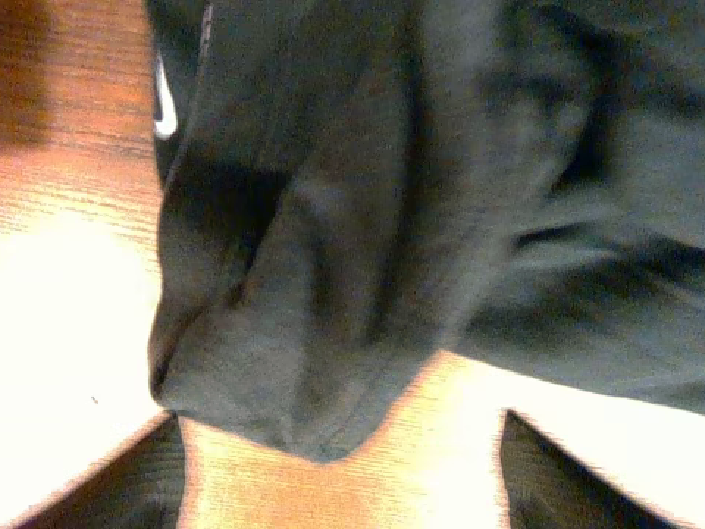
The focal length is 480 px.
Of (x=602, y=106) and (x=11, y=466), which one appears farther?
(x=11, y=466)

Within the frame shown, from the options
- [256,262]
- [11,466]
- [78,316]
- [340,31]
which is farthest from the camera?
[11,466]

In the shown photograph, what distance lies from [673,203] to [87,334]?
0.189 meters

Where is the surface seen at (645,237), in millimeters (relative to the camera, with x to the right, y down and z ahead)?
(85, -8, 138)

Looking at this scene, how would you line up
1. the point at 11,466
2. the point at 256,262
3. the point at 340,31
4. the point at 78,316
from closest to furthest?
the point at 340,31
the point at 256,262
the point at 78,316
the point at 11,466

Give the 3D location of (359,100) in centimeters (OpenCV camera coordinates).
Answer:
(0.2, -4.3, 12.6)

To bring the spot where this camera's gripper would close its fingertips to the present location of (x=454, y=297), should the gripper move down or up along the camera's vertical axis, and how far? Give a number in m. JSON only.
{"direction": "up", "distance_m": 0.024}

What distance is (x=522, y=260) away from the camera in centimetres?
14.2

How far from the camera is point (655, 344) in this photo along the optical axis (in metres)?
0.149

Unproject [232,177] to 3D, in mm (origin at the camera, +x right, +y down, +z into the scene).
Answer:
(-35, -25, 138)

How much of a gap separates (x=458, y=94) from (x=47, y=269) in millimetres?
141

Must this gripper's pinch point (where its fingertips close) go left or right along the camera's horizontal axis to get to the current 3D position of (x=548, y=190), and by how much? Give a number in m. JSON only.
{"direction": "right", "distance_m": 0.056}

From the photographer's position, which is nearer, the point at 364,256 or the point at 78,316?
the point at 364,256

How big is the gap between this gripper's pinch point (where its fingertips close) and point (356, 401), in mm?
62

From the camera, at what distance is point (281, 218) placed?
13.8 centimetres

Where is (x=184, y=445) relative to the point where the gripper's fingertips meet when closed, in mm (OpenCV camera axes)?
(-31, 1, -3)

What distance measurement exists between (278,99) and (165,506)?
10.0cm

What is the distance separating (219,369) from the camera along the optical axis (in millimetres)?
151

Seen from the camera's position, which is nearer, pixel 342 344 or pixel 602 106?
pixel 602 106

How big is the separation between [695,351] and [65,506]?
0.171 metres

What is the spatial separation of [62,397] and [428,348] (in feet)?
0.453

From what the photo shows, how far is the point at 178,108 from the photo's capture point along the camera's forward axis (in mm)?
133

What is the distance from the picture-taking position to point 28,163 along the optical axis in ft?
0.469

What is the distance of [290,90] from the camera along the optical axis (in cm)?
12.8

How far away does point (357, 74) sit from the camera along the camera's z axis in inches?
4.91

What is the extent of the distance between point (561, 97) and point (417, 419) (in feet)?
0.378

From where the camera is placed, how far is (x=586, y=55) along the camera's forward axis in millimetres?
121
